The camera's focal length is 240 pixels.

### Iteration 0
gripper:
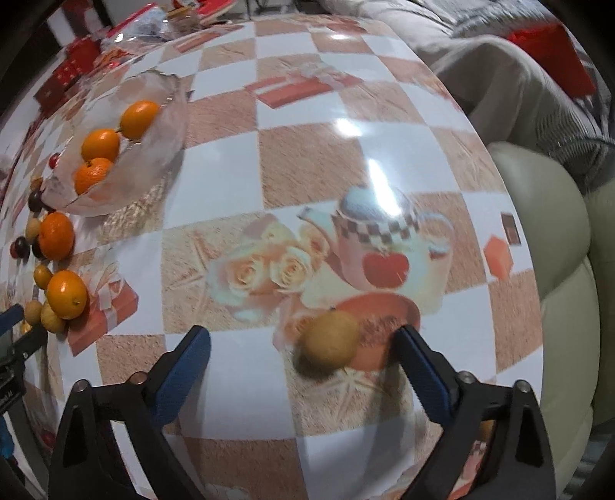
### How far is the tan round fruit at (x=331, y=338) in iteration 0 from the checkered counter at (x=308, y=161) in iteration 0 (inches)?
4.1 in

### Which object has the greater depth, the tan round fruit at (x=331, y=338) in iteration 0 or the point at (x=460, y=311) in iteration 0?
the point at (x=460, y=311) in iteration 0


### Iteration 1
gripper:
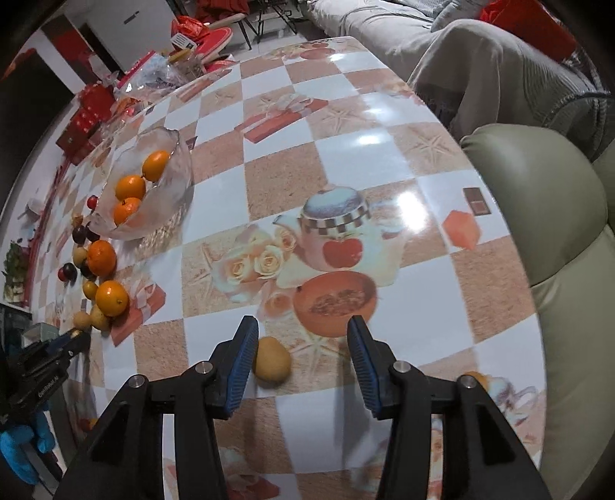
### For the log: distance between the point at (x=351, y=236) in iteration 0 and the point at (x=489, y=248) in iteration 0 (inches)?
3.9 in


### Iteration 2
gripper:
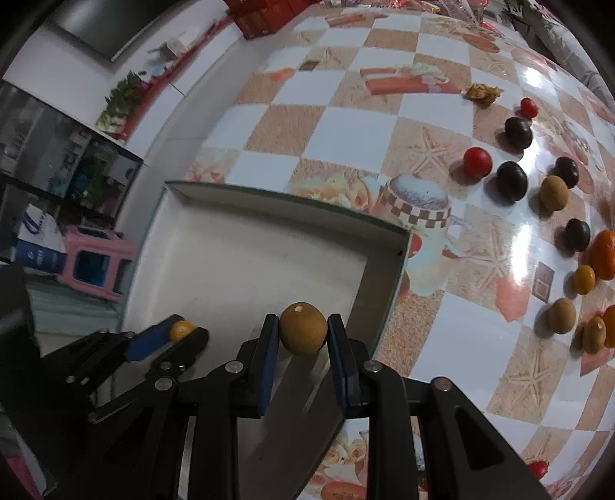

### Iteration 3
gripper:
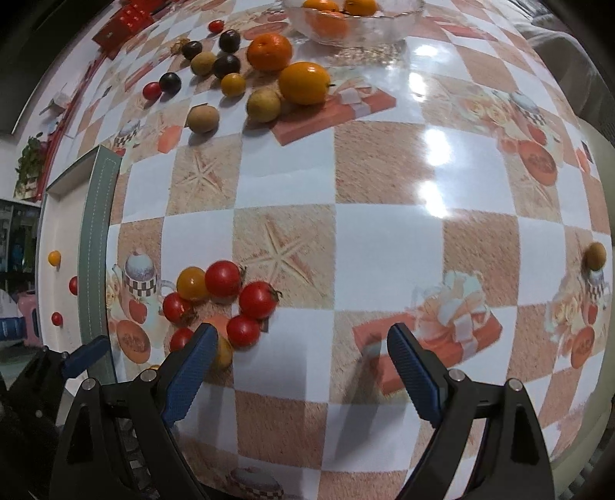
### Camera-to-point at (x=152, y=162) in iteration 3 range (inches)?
6.9 in

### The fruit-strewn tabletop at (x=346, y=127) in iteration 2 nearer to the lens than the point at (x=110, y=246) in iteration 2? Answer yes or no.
yes

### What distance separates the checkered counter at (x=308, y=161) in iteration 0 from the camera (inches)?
5.5 in

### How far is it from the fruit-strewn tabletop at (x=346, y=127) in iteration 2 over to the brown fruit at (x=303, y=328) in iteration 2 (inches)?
6.5 in

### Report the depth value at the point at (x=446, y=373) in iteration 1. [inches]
4.6 in

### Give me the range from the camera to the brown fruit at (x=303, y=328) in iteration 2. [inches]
4.1 in

